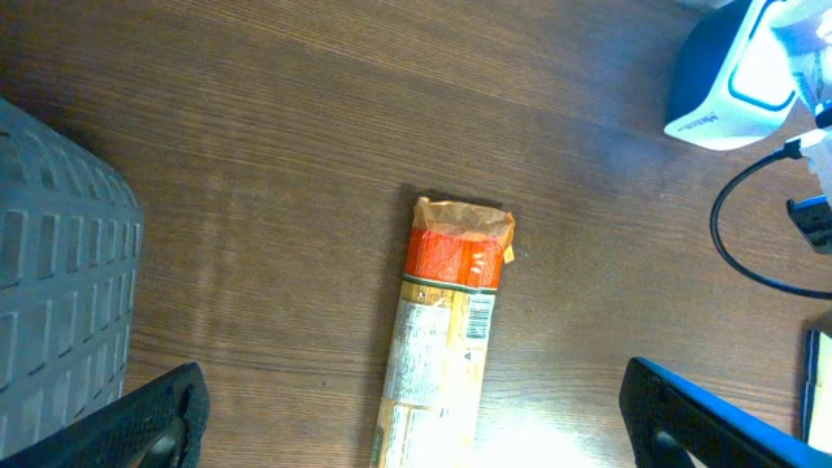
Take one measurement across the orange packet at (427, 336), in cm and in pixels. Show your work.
Actual span ≈ 7.9 cm
Opposite edges: (394, 331), (486, 346)
Span in the image = sqrt((486 - 394)^2 + (346 - 331)^2) = 93 px
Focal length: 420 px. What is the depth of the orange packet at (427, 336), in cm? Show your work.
Distance from the camera = focal length * actual span / span in the image = 420 * 7.9 / 93 = 35.7 cm
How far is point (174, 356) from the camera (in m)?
0.33
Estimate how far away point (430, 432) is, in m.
0.34
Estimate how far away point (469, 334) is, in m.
0.35
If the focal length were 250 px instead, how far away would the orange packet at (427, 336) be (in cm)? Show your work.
Distance from the camera = focal length * actual span / span in the image = 250 * 7.9 / 93 = 21.2 cm
